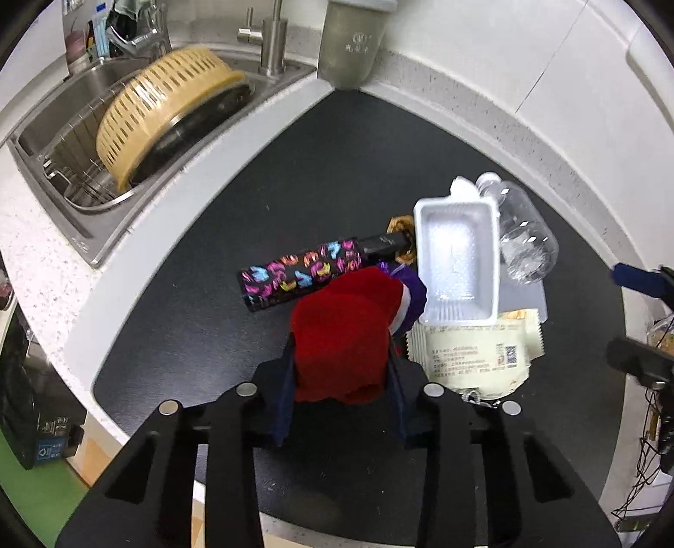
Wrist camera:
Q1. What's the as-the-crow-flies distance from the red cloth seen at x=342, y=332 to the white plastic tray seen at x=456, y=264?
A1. Approx. 0.104 m.

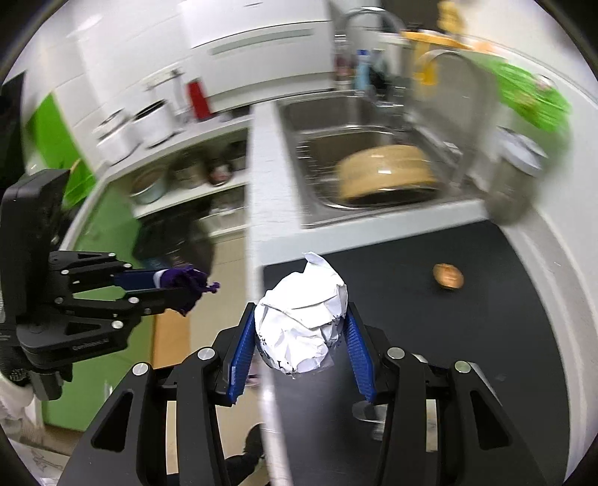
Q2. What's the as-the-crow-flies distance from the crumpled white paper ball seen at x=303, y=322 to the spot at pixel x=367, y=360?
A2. Approx. 0.036 m.

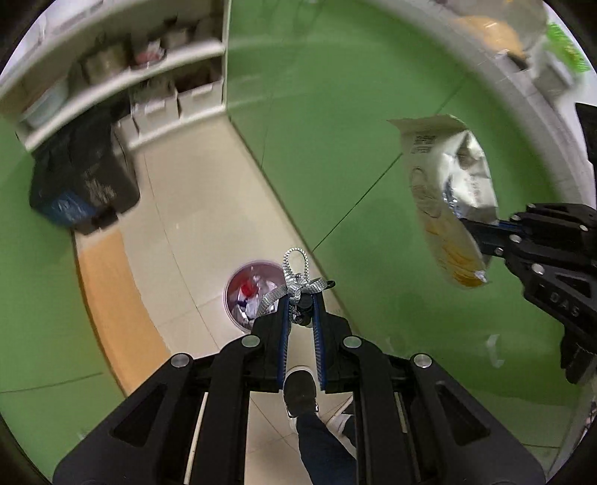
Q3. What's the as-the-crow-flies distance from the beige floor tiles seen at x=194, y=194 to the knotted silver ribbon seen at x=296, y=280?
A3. Approx. 0.877 m.

